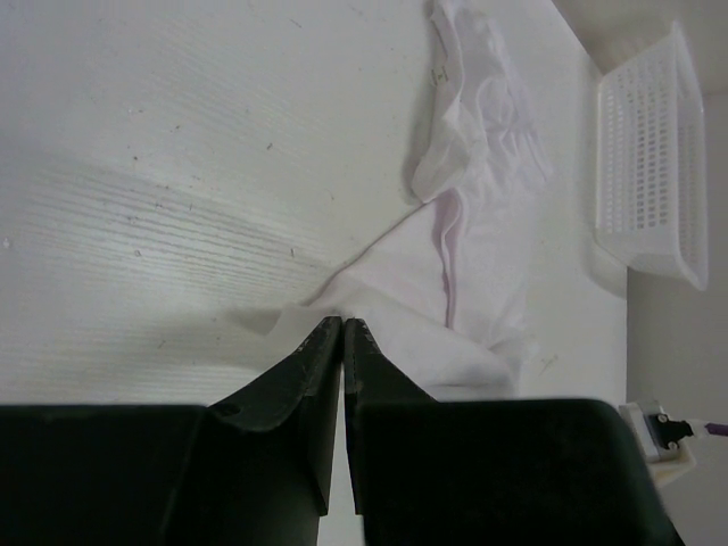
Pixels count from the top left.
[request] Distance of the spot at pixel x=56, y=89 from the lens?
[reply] About 191 millimetres.
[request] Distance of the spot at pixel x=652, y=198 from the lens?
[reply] About 580 millimetres.
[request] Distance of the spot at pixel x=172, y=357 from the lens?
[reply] About 222 millimetres.
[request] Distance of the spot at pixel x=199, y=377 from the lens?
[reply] About 231 millimetres.
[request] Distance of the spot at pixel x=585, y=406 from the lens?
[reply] About 34 millimetres.
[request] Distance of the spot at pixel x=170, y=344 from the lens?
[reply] About 221 millimetres.
